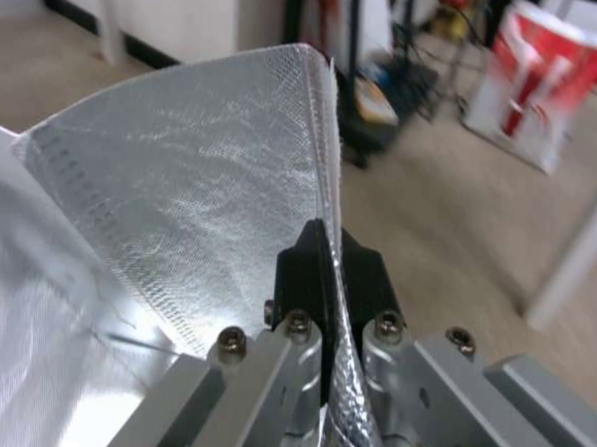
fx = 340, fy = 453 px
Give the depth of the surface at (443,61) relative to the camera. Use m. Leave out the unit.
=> 1.580
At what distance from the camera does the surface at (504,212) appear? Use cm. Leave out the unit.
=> 84.1
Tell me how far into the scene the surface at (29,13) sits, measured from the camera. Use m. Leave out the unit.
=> 1.140
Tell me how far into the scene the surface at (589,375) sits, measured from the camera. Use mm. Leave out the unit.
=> 534
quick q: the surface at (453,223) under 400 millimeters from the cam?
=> nope
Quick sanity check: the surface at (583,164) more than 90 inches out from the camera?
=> nope
